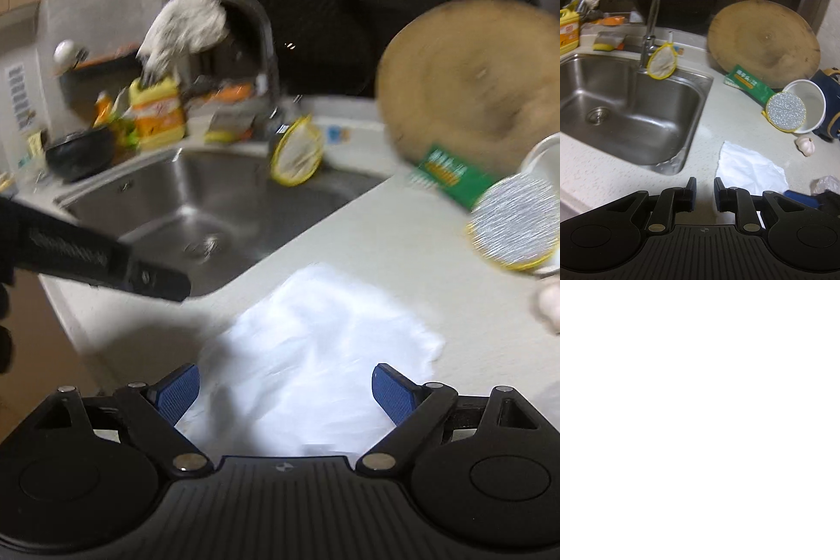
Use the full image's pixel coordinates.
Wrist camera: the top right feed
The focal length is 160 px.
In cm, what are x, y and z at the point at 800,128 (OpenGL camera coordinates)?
(26.3, 3.1, -36.4)

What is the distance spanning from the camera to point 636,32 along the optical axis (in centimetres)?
51.2

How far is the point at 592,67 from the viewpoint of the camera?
516 millimetres

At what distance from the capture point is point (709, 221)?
18.4 cm

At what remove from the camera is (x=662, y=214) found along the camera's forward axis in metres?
0.069

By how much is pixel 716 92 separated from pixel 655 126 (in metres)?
0.259

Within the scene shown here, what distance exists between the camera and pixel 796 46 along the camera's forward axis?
1.316 feet

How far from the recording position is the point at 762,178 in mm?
254

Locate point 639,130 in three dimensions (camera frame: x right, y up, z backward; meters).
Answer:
(-0.213, 0.034, -0.542)

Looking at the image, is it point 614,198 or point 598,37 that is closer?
point 614,198

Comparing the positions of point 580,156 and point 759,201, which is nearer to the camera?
point 759,201

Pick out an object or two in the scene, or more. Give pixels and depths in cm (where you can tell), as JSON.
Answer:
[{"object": "steel sink", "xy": [617, 103], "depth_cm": 58.4}, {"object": "round wooden board", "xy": [765, 38], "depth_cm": 42.2}, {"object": "clear plastic bag", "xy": [829, 185]}, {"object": "napkin", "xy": [749, 170], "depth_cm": 26.0}, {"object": "round silver scrubber", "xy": [786, 111], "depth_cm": 36.9}, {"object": "pale counter", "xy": [595, 168], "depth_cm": 19.1}]

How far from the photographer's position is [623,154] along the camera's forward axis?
1.551 feet

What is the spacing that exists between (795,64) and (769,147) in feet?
1.121

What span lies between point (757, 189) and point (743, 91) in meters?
0.339

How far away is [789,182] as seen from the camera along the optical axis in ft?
0.855

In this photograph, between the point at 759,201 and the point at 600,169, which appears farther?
the point at 600,169

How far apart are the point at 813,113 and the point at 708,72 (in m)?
0.360
